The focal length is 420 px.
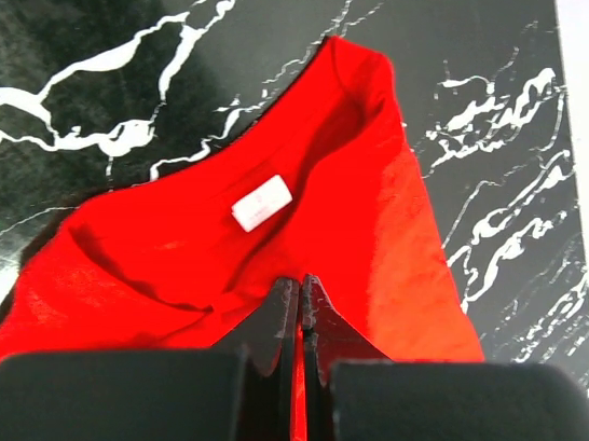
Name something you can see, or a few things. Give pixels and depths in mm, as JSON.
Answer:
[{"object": "small white label", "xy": [261, 202], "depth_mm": 197}]

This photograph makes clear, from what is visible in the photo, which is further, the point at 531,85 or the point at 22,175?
the point at 531,85

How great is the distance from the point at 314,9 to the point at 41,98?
114 mm

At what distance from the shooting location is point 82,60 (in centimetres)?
15.1

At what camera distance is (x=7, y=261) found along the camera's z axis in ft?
0.526

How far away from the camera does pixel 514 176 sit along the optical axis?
288 millimetres

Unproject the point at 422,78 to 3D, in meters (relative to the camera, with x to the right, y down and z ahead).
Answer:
(0.068, -0.075, 0.223)

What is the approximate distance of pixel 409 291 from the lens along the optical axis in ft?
0.869

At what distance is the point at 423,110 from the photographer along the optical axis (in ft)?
0.756

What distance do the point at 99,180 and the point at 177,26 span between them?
0.217 ft

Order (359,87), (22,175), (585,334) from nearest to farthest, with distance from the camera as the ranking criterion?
(22,175), (359,87), (585,334)

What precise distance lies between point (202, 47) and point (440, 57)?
0.129m

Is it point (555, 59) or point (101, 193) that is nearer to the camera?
point (101, 193)

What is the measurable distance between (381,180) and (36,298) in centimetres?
15.7

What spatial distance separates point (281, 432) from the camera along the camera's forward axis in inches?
2.22

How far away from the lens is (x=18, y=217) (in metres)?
0.157

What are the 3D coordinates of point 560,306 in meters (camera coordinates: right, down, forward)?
(0.257, 0.083, 0.392)

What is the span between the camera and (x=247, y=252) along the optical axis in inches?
8.11
